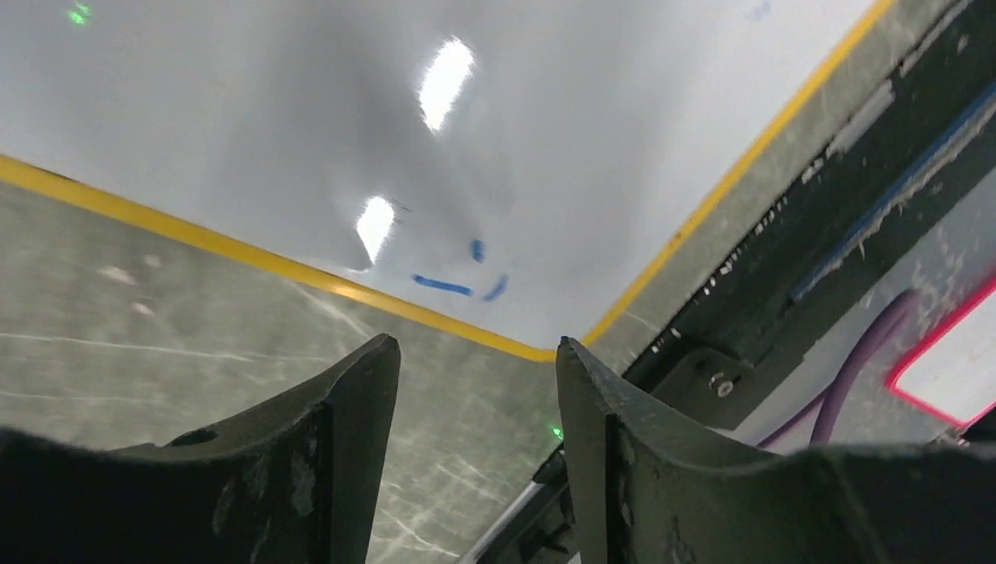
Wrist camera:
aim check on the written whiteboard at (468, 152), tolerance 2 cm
no
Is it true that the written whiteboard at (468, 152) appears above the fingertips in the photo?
yes
